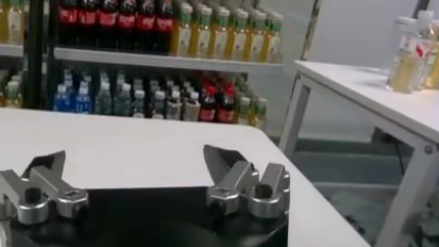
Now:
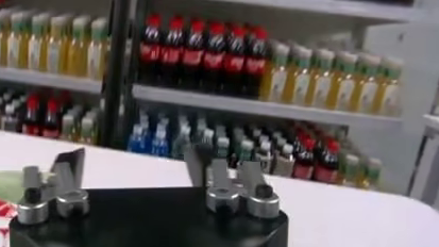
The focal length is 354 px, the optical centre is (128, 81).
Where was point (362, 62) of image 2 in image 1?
[253, 17]
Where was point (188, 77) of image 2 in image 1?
[105, 37]
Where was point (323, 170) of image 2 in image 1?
[223, 112]
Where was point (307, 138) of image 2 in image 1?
[211, 86]
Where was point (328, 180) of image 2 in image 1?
[227, 120]
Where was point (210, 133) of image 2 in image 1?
[128, 87]
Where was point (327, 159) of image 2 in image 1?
[226, 102]
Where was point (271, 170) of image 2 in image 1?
[181, 116]
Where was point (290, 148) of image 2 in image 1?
[196, 95]
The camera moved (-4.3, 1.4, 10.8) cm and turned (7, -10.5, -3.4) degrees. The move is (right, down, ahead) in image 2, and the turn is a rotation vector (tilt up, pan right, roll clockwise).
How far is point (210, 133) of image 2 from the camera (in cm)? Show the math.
In image 1: (128, 87)
Lens distortion: small
Without the rotation = (128, 87) rotated by (-7, 10.5, 3.4) degrees = (192, 133)
Shift in x = 192 - 210 = -18 px
Pixels from centre = 192 - 128 = 64 px
Depth = (focal length · move right - pixels from centre · move ahead) / shift = (354 · (-4.3) - 64 · 10.8) / (-18) = (-1522.2 - 691.2) / (-18) = -2213.4 / (-18) = 123.0 cm
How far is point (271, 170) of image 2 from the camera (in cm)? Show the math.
In image 1: (181, 116)
Lens distortion: small
Without the rotation = (181, 116) rotated by (-7, 10.5, 3.4) degrees = (248, 169)
Shift in x = 248 - 271 = -23 px
Pixels from centre = 248 - 128 = 120 px
Depth = (focal length · move right - pixels from centre · move ahead) / shift = (354 · (-4.3) - 120 · 10.8) / (-23) = (-1522.2 - 1296) / (-23) = -2818.2 / (-23) = 122.5 cm
